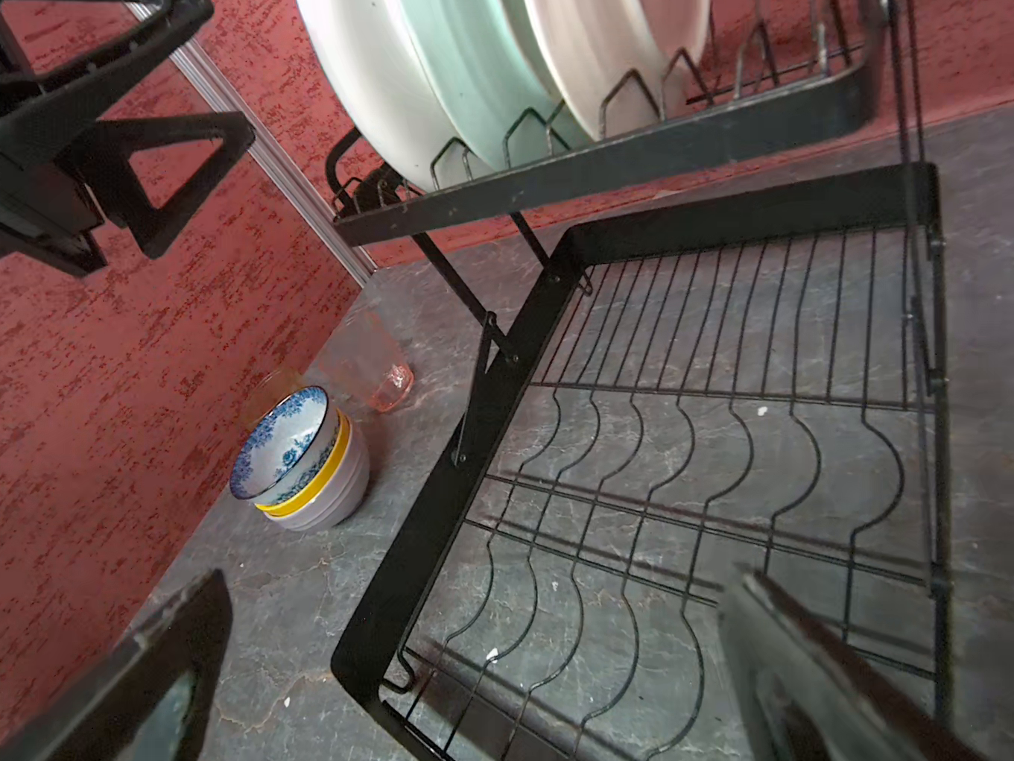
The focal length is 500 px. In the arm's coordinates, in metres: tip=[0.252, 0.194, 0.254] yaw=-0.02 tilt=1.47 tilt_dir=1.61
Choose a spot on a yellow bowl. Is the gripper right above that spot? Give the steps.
Yellow bowl: at (306, 495)
Spot straight below the gripper: below the image
Error right in the image ≈ -0.273 m
Error up in the image ≈ 0.245 m
Image right, in the arm's axes = (cos(yaw), sin(yaw)) = (cos(-0.02), sin(-0.02)) = (1.000, -0.020)
Image up, in the arm's axes = (-sin(yaw), cos(yaw)) = (0.020, 1.000)
Move = error right × image right + error up × image up = -0.273 × (1.000, -0.020) + 0.245 × (0.020, 1.000) = (-0.268, 0.250) m
New position = tip + move = (0.252, 0.194) + (-0.268, 0.250) = (-0.016, 0.444) m
Distance to move = √((-0.268)² + 0.250²) = 0.367 m
Lined up (within 0.02 m)? 0.367 ≥ 0.02, so no
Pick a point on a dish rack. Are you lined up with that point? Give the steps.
Dish rack: at (703, 426)
Spot straight below the gripper: below the image
Error right in the image ≈ 0.052 m
Error up in the image ≈ 0.193 m
Image right, in the arm's axes = (cos(yaw), sin(yaw)) = (cos(-0.02), sin(-0.02)) = (1.000, -0.020)
Image up, in the arm's axes = (-sin(yaw), cos(yaw)) = (0.020, 1.000)
Move = error right × image right + error up × image up = 0.052 × (1.000, -0.020) + 0.193 × (0.020, 1.000) = (0.056, 0.192) m
New position = tip + move = (0.252, 0.194) + (0.056, 0.192) = (0.308, 0.386) m
Distance to move = √(0.056² + 0.192²) = 0.200 m
Lined up (within 0.02 m)? 0.200 ≥ 0.02, so no
